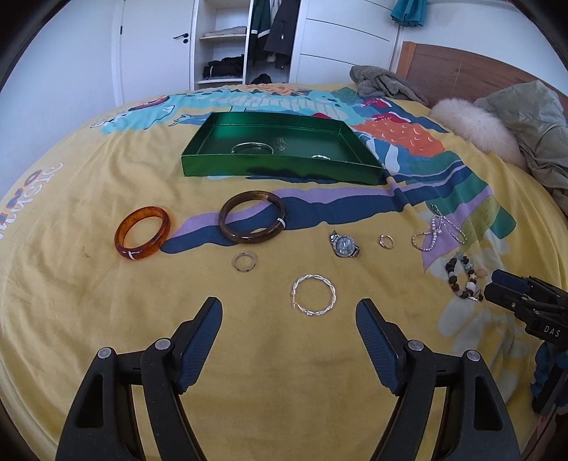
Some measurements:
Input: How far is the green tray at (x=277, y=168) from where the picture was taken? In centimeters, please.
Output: The camera is 29.4 cm from the green tray at (x=277, y=168).
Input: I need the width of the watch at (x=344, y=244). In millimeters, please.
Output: Looks like 34 mm.
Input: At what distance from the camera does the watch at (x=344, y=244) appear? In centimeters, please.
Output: The watch at (x=344, y=244) sits about 23.4 cm away.
